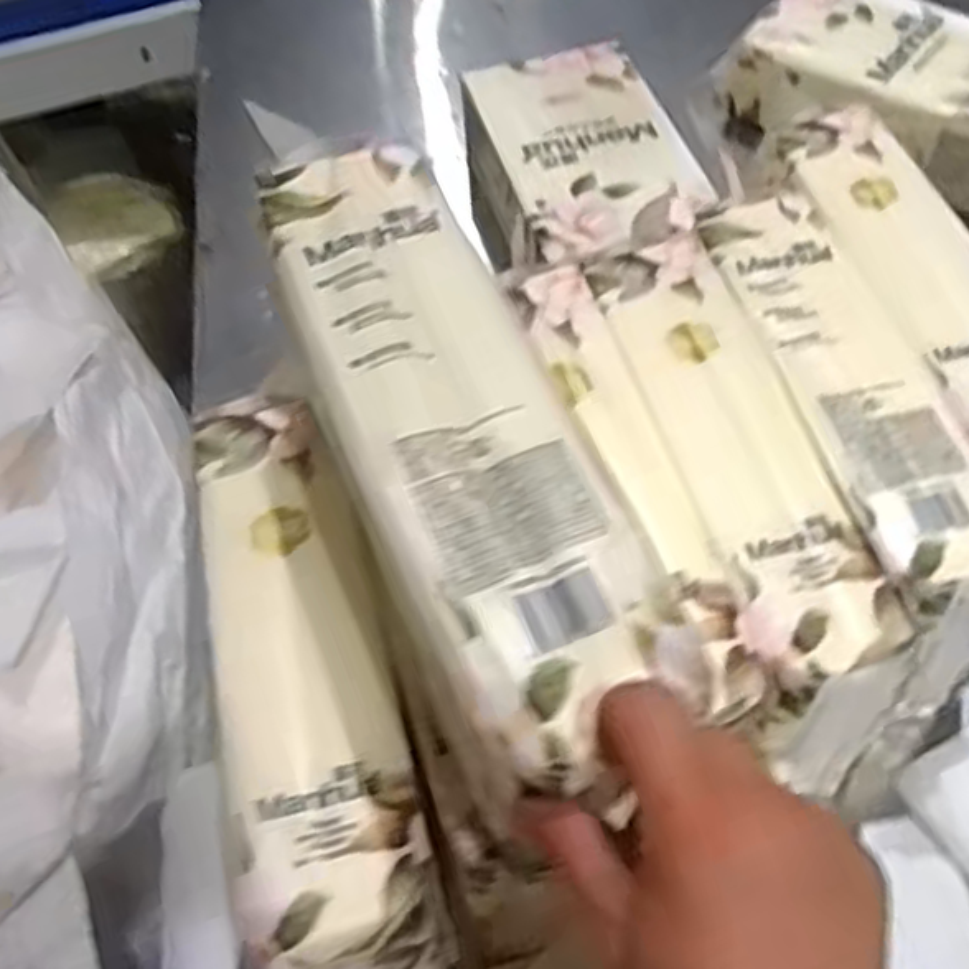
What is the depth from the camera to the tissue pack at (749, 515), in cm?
68.3
